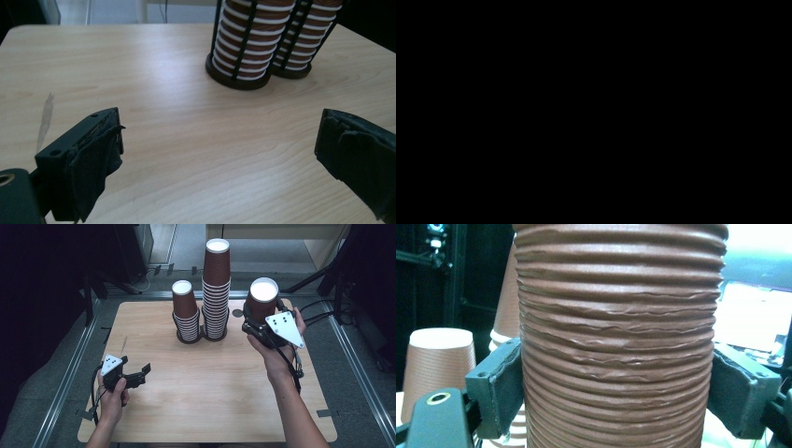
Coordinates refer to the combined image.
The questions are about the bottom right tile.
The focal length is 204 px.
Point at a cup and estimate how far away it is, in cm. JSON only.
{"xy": [615, 340], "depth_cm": 5.5}
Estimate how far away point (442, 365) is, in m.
0.232
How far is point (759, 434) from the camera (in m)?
0.072
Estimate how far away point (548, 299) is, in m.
0.057
